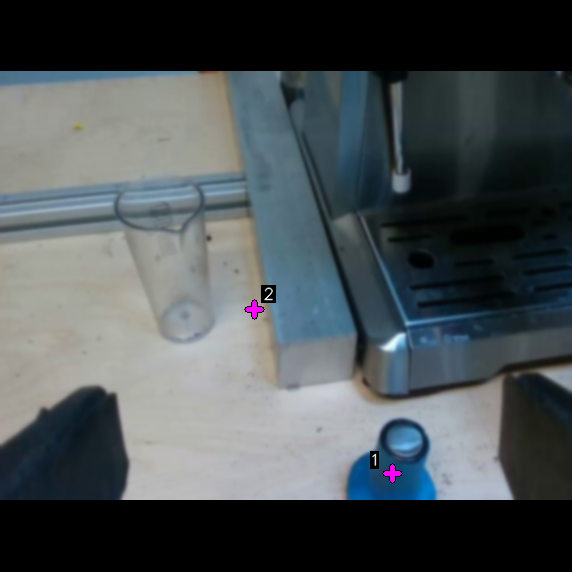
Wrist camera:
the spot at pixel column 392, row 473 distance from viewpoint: 281 millimetres
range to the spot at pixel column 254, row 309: 429 millimetres
